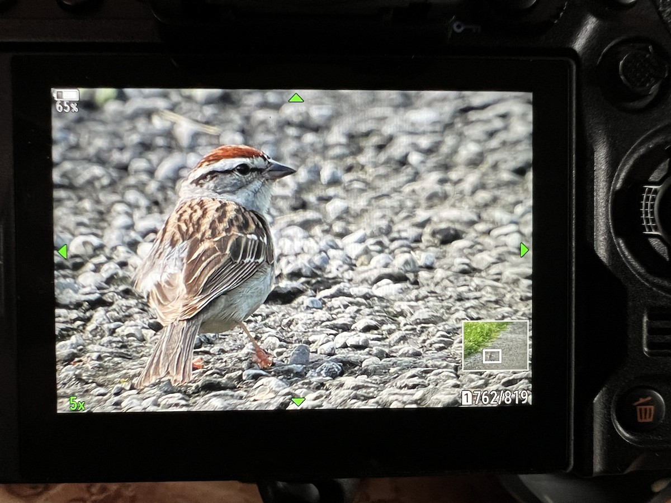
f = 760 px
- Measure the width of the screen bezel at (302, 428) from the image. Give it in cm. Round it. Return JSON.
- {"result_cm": 7}
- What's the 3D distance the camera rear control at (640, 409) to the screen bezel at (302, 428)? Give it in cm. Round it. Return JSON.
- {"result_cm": 5}
